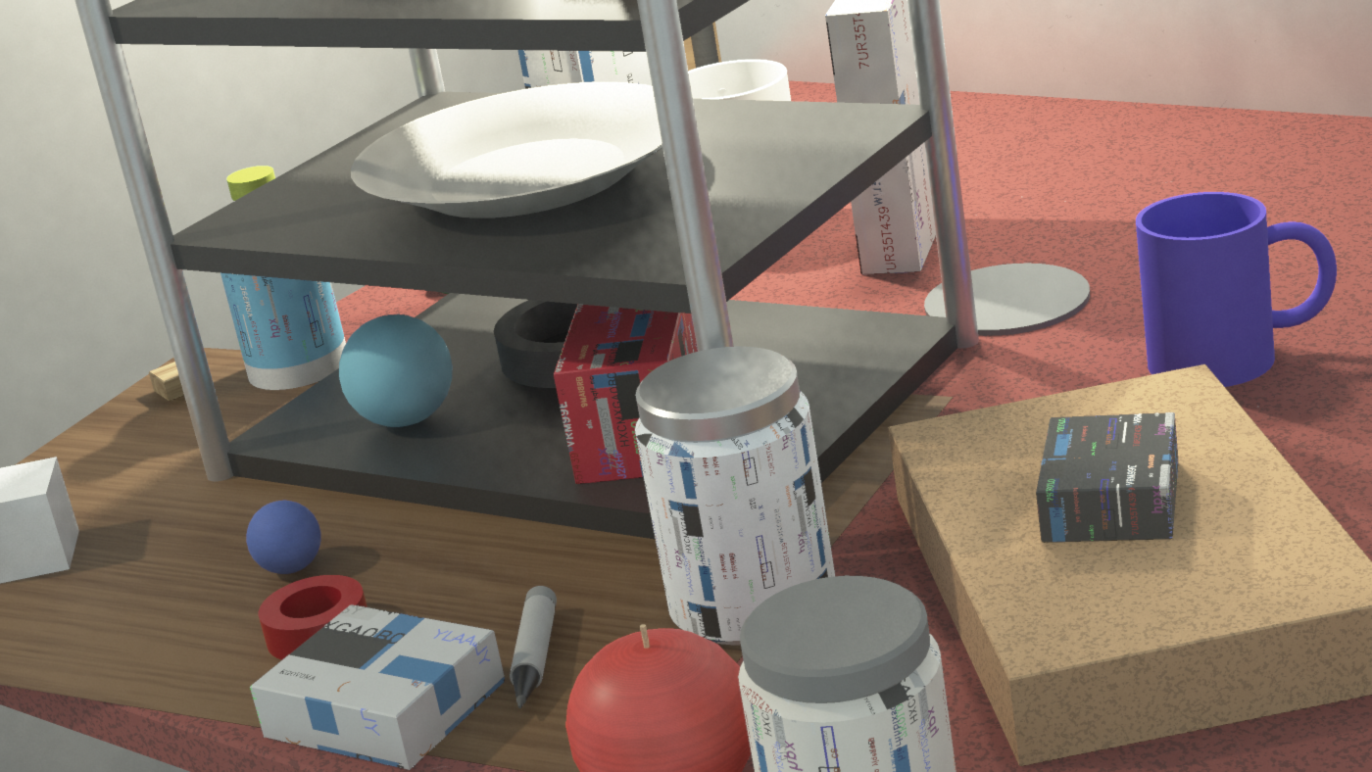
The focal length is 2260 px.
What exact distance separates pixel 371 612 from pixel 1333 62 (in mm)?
855

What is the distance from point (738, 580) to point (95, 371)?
2.626 feet

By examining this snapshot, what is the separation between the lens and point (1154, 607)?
0.974 meters

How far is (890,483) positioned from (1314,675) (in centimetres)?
30.8

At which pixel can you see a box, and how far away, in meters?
[883,77], 1.423 meters

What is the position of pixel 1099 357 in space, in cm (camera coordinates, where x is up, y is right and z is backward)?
(1.7, 24.0, -131.5)

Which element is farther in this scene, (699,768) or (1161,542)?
(1161,542)

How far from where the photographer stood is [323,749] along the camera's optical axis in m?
1.059

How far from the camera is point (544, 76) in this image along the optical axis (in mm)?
1551

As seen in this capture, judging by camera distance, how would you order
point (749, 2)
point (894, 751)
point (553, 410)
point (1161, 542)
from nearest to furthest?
point (894, 751) < point (1161, 542) < point (553, 410) < point (749, 2)

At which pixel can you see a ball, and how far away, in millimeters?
[283, 537], 1206 millimeters

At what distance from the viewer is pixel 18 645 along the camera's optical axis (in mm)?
1205

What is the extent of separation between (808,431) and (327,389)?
0.449m

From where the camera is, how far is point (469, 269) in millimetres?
1182

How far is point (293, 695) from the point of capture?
1053 millimetres

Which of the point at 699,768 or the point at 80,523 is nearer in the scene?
the point at 699,768

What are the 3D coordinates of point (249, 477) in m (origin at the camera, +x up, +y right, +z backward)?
(-0.055, -0.261, -1.350)

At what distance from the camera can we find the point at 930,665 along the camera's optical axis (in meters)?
0.867

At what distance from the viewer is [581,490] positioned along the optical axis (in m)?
1.230
